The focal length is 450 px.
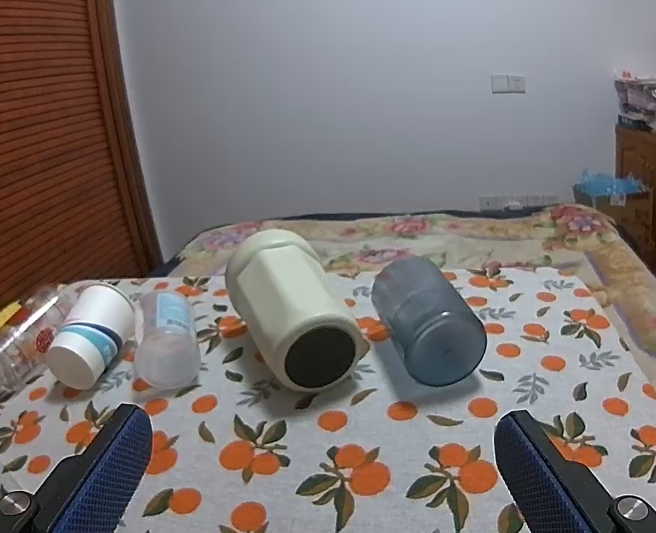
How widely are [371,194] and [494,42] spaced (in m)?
1.02

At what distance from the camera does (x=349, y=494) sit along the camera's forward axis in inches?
9.49

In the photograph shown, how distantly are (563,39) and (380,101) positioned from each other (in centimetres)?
101.0

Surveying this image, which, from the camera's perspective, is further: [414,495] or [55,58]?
[55,58]

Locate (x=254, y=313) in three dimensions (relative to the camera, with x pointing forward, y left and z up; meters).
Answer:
(0.341, 0.056, -0.036)

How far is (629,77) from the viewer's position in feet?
5.82

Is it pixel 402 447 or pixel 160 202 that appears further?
pixel 160 202

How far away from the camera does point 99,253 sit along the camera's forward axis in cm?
124.4

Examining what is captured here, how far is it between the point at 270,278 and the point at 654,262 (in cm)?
195.1

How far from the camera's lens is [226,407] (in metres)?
0.33

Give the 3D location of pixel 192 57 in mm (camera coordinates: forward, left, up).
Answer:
(2151, 715, 1115)

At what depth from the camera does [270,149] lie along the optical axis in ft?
7.57

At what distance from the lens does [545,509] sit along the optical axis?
78 mm

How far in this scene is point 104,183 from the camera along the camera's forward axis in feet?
4.19

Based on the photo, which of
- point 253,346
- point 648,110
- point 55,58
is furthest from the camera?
point 648,110

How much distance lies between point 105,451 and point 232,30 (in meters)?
2.39

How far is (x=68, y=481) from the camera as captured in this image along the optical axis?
2.90 inches

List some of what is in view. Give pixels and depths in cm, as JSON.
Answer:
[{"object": "paper cup", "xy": [87, 332], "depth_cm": 35.1}, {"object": "cream bottle", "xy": [295, 320], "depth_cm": 30.5}]
